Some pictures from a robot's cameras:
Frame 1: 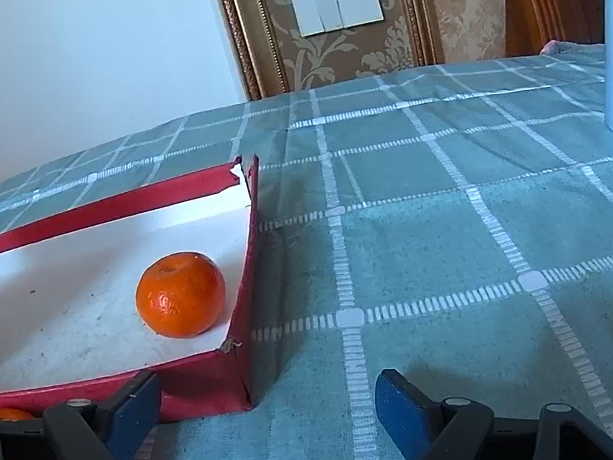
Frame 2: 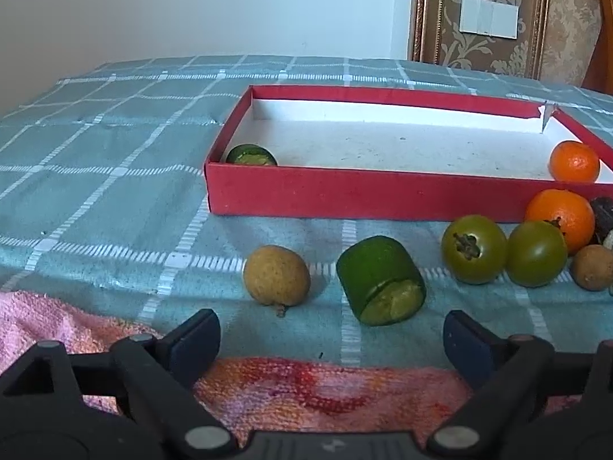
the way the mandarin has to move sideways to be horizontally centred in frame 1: right.
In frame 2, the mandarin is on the right.
